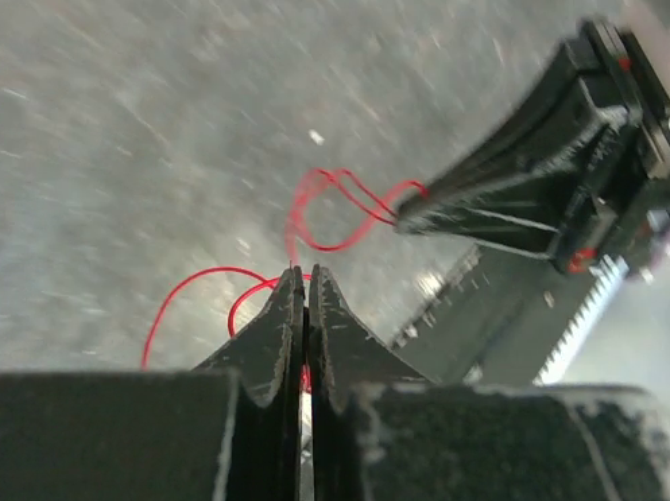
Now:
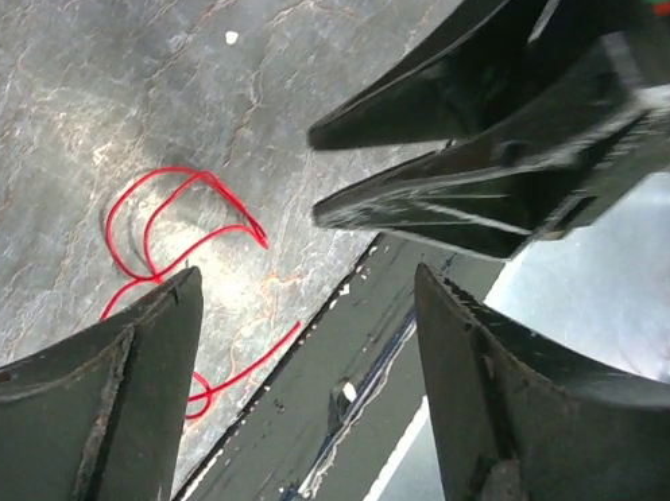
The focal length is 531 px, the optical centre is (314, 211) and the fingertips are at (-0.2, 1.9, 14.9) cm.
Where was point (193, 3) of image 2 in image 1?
[290, 116]
